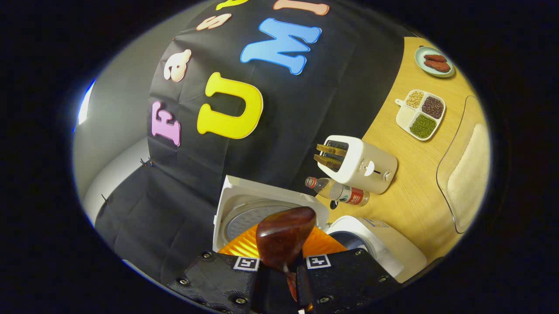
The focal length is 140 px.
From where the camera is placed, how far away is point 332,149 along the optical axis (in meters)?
0.334

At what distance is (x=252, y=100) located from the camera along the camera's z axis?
515 millimetres

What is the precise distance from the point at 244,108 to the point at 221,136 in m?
0.189

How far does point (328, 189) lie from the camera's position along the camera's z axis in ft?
1.141

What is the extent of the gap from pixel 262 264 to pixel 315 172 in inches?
24.47

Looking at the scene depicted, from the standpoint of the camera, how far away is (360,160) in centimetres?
26.3

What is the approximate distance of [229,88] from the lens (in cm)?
49.3

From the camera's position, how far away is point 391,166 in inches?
10.58

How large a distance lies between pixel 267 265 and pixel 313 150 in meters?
0.574

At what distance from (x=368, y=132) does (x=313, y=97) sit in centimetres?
26.7

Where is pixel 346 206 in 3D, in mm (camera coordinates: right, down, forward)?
(242, 190, 447)

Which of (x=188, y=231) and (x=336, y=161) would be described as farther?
(x=188, y=231)

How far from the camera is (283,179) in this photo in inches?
26.99

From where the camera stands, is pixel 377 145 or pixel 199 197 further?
pixel 199 197

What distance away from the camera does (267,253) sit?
0.060 metres

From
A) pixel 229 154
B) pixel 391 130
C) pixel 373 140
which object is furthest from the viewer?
pixel 229 154

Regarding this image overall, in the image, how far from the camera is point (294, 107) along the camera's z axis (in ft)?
1.715

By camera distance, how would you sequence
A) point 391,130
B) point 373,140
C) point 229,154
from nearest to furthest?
1. point 391,130
2. point 373,140
3. point 229,154

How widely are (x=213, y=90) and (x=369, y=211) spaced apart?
0.784m

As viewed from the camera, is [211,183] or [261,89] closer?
[261,89]

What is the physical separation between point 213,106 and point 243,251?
2.121 ft

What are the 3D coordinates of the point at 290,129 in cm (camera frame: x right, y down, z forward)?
(4.1, -14.2, 57.0)

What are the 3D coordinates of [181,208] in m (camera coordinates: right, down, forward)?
(-0.697, 0.390, 0.756)
